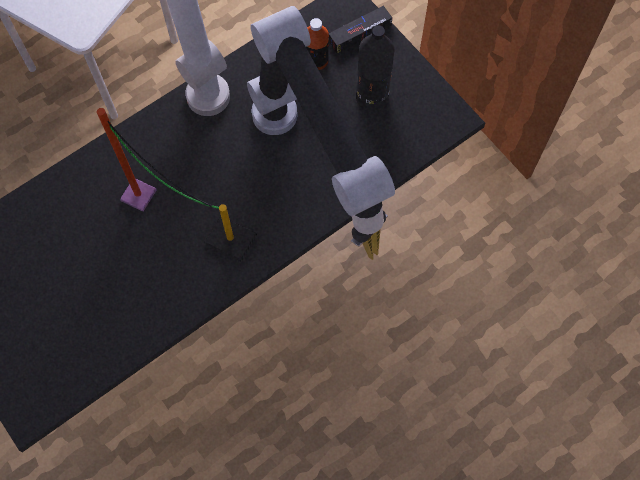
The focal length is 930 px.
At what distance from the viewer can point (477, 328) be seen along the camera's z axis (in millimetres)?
3083

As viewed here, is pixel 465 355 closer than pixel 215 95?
No

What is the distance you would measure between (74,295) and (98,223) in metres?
0.198

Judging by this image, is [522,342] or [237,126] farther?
[522,342]

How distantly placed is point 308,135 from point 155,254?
1.681 feet

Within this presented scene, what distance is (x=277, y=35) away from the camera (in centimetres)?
196.7

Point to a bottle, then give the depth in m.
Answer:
[318, 43], 2.424 m

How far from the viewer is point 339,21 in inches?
102.24

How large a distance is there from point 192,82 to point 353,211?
26.71 inches

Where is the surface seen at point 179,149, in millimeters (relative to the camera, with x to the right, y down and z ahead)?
(-372, -240, 2451)

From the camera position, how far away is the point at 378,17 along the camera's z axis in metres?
2.556

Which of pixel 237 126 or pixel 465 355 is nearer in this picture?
pixel 237 126

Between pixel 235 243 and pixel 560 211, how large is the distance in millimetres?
1391

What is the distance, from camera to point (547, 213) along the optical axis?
3235 millimetres

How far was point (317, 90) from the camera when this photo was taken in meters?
1.945

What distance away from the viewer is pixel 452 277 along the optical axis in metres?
3.150

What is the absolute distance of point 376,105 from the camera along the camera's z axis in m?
2.463

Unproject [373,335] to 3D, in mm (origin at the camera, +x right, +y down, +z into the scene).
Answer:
(178, 317, 3076)
